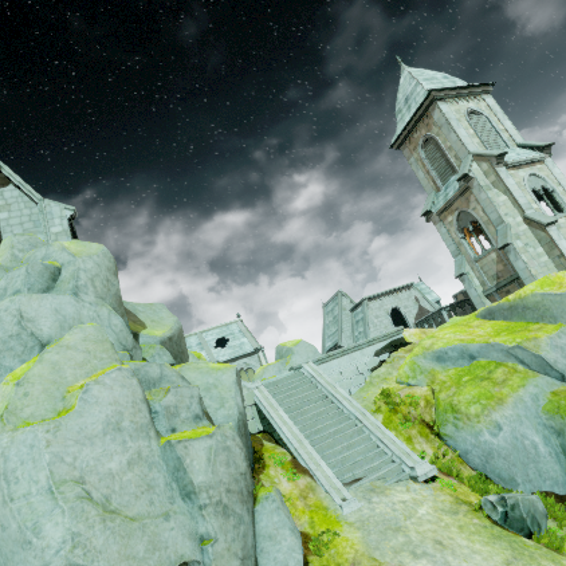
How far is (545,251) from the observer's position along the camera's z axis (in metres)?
23.7

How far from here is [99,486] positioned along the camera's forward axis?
766 centimetres

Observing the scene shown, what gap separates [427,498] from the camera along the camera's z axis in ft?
41.6

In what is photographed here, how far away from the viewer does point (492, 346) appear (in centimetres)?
1705

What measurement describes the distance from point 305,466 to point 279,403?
134 inches

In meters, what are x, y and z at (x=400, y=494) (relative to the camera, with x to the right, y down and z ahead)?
(3.32, 5.90, 12.89)

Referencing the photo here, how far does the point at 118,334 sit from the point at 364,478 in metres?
8.50

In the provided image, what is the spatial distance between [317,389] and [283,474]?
451 cm

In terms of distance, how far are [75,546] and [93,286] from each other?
7435mm

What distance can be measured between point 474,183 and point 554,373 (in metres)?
13.8

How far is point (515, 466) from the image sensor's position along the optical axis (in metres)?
14.0

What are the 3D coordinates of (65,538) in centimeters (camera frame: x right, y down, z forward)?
(-327, 378, 682)

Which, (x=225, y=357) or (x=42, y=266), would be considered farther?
(x=225, y=357)

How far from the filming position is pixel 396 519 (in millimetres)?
11788

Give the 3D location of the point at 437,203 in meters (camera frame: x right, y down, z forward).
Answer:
(10.56, -5.54, 28.96)

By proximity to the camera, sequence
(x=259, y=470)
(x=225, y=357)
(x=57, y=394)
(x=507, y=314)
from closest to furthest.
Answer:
(x=57, y=394)
(x=259, y=470)
(x=507, y=314)
(x=225, y=357)

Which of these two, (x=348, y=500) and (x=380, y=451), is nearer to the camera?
(x=348, y=500)

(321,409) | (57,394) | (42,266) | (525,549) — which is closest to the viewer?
(57,394)

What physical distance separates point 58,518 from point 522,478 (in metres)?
13.1

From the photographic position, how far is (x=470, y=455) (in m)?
14.8

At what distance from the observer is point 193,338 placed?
59.7 metres

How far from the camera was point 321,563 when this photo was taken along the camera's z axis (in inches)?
425

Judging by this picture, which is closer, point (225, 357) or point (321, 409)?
point (321, 409)
